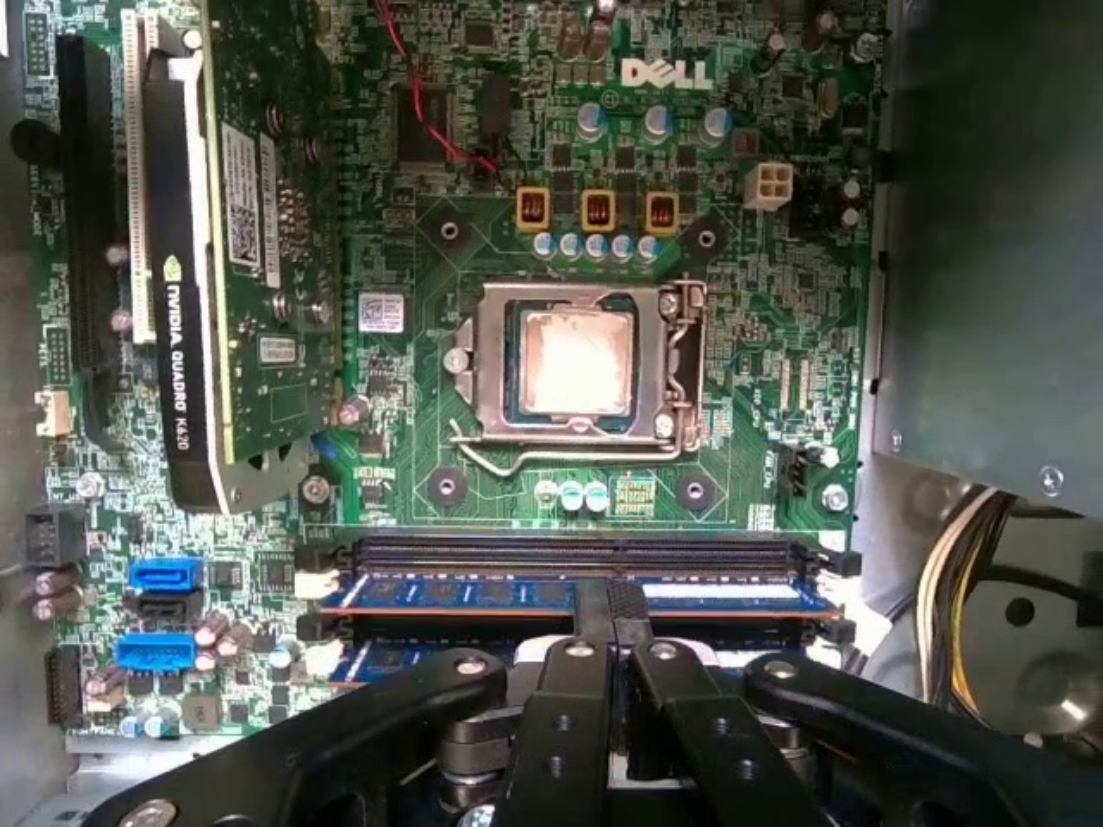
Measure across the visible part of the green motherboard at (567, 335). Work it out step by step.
Actual size ≈ 24.2 cm
Opposite edges: (42, 335), (862, 335)
Size in pixels = 862 - 42 = 820 px
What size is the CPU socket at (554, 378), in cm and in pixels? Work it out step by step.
Actual size ≈ 7.3 cm
Opposite edges: (455, 379), (702, 377)
Size in pixels = √((702 - 455)² + (379 - 377)²) = 247 px
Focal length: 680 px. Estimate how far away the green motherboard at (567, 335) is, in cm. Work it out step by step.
Distance from the camera = focal length · actual size / size in pixels = 680 · 24.2 / 820 = 20.1 cm
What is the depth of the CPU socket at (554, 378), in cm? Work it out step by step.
Distance from the camera = focal length · actual size / size in pixels = 680 · 7.3 / 247 = 20.1 cm
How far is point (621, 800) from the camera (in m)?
0.084
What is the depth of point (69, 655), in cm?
20.5
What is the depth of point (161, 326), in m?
0.130
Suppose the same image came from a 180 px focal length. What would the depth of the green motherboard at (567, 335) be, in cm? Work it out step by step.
Distance from the camera = focal length · actual size / size in pixels = 180 · 24.2 / 820 = 5.3 cm
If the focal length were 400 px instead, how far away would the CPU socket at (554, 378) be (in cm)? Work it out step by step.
Distance from the camera = focal length · actual size / size in pixels = 400 · 7.3 / 247 = 11.8 cm
